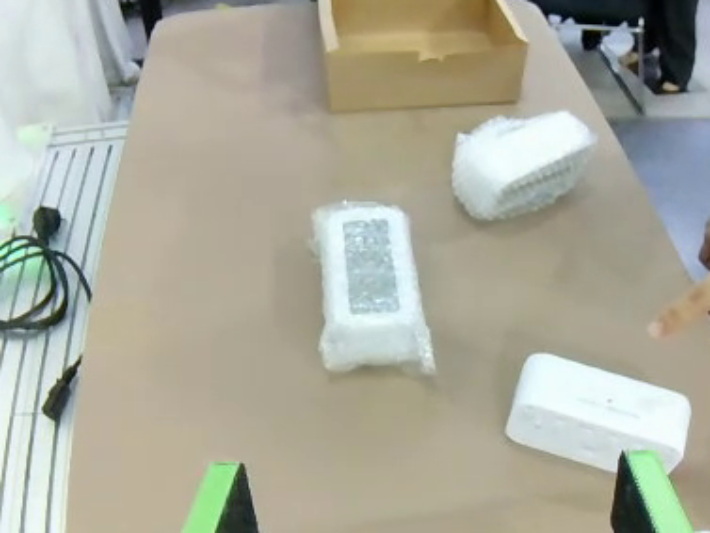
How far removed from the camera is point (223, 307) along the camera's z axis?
24.65 inches

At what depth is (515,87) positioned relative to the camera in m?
0.820

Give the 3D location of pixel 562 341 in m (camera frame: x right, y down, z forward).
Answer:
(0.185, 0.068, 0.595)

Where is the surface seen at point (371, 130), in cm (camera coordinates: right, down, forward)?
(1.9, -15.9, 79.8)

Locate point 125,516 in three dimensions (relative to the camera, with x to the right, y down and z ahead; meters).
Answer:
(-0.182, 0.193, 0.493)

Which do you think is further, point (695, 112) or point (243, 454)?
point (695, 112)

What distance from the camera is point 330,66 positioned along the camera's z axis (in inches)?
30.37

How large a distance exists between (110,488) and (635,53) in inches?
106.56

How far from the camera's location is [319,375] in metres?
0.577

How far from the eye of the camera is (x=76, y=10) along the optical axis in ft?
6.039

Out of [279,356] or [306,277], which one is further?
[306,277]

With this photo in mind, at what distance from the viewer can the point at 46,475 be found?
0.645m

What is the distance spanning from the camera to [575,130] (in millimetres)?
674

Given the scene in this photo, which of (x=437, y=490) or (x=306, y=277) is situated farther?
(x=306, y=277)

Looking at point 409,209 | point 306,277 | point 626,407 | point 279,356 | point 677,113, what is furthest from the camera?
point 677,113

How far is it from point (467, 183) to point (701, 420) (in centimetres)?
31.6

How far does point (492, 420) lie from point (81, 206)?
0.651 m

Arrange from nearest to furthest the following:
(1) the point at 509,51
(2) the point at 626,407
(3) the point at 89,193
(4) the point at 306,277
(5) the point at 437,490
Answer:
(2) the point at 626,407 → (5) the point at 437,490 → (4) the point at 306,277 → (1) the point at 509,51 → (3) the point at 89,193

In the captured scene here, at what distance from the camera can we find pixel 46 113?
1994 millimetres

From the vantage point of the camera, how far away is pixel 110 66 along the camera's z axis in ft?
7.666

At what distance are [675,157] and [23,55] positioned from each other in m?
2.150

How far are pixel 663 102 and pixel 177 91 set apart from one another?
2.147 metres

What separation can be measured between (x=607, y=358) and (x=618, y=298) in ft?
0.245
